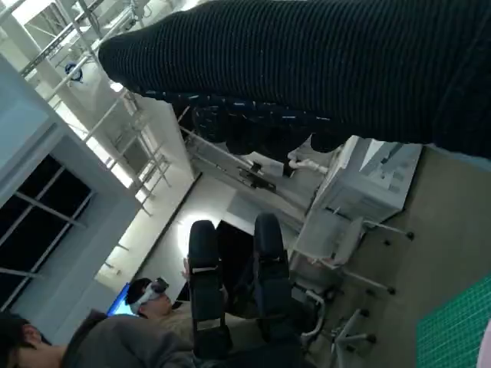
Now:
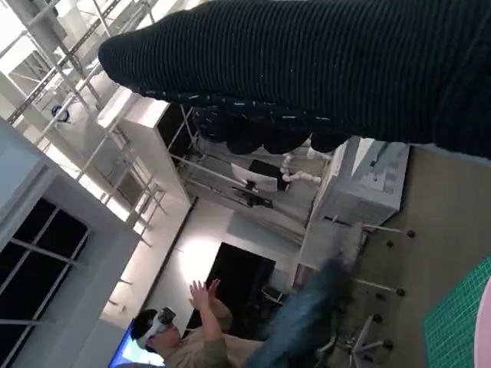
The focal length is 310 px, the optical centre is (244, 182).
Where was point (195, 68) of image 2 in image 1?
on the gripper
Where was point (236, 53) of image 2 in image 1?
on the gripper
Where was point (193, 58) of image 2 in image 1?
on the gripper
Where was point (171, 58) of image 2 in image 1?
on the gripper
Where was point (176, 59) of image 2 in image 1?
on the gripper
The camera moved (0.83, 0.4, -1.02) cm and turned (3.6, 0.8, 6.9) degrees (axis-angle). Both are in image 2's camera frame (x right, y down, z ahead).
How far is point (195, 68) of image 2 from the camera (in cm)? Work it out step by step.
Match in image 1: it moves with the camera, so can't triangulate
Depth ≈ 7.7 cm
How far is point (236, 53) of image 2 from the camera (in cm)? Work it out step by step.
Match in image 1: it moves with the camera, so can't triangulate
Depth ≈ 7.1 cm
